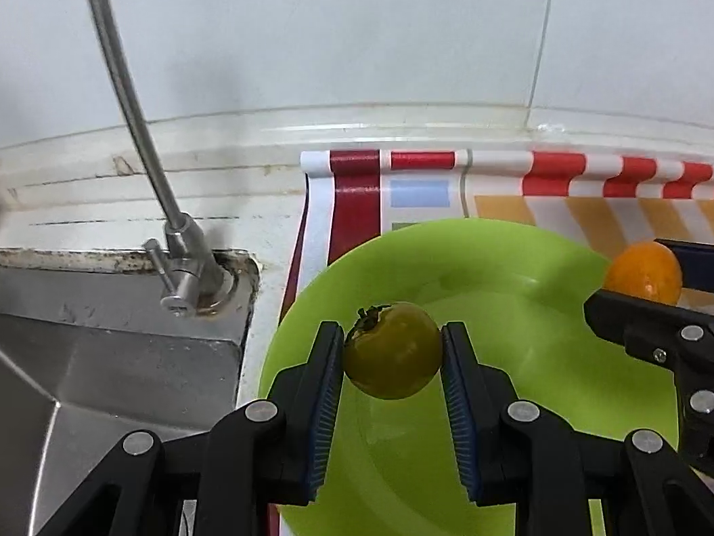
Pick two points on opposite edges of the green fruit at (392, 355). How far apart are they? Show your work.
True size ≈ 2.7 cm
Opposite edges: (392, 303), (392, 400)
Size in pixels = 400 - 303 = 97 px
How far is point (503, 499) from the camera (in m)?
0.06
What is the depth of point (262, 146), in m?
0.27
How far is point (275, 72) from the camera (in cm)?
24.4
